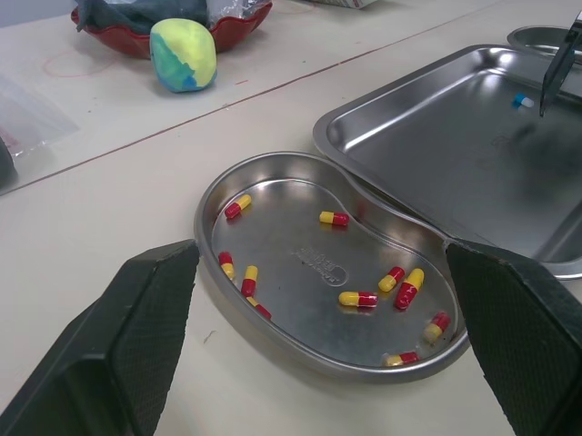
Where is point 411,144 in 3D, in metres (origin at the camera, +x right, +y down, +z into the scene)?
(0.102, -0.065, 0.307)

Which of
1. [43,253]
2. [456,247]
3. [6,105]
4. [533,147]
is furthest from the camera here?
[6,105]

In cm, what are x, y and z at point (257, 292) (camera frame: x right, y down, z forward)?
(-2.0, 4.2, 20.7)

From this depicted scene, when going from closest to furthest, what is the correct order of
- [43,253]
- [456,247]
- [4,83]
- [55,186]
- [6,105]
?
[456,247], [43,253], [55,186], [6,105], [4,83]

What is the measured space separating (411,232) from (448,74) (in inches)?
9.59

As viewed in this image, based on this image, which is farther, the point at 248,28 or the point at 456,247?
the point at 248,28

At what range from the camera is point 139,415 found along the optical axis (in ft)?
0.21

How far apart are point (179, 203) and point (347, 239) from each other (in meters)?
0.12

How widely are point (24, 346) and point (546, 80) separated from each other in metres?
0.43

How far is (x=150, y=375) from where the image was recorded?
6.9 cm

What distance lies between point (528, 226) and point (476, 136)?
110 mm

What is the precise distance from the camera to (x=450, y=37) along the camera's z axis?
0.48 meters

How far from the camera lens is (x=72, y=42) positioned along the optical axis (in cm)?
47.0

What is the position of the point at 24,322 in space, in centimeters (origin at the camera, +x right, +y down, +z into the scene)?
(-14.4, 5.5, 19.0)

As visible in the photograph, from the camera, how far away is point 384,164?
287 millimetres

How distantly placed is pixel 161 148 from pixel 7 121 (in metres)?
0.17

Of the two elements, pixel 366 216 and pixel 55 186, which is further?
pixel 55 186

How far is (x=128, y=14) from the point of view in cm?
37.5

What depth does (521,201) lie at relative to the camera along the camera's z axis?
0.844 ft

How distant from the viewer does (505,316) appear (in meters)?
0.07

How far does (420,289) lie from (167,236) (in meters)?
0.16

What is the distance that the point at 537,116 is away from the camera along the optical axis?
340 mm

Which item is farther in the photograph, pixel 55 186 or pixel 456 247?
pixel 55 186
